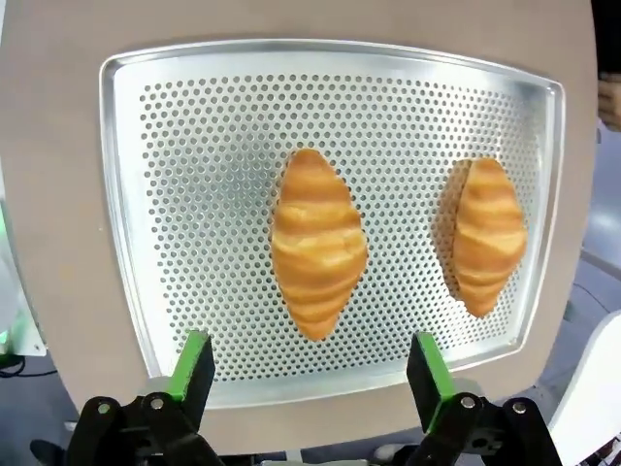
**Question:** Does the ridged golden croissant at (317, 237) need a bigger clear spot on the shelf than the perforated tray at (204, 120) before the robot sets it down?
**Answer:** no

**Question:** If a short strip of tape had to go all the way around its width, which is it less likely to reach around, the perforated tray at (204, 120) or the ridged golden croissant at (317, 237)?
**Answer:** the perforated tray

